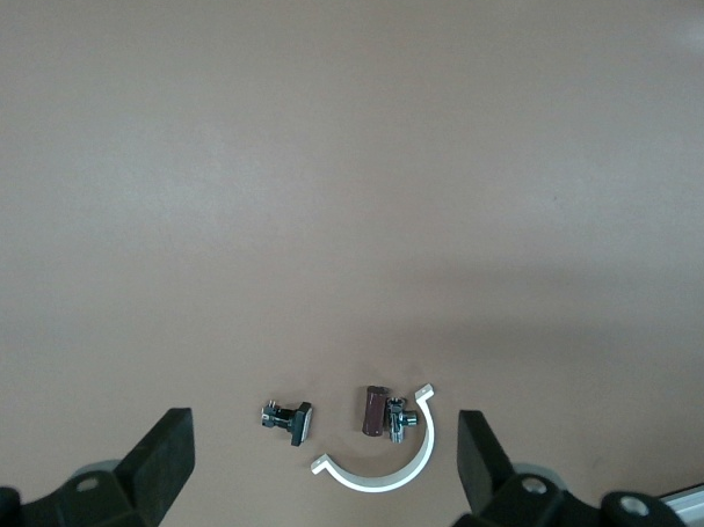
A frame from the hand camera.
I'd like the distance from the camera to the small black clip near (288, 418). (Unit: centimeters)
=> Around 60.0 centimetres.
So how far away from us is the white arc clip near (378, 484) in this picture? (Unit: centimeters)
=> Around 61.7 centimetres.
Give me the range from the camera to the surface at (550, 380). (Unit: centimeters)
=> Around 62.4 centimetres.
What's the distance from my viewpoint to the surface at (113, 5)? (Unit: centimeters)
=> Around 56.9 centimetres.
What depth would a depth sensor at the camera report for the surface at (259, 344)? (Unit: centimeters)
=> Around 61.0 centimetres.
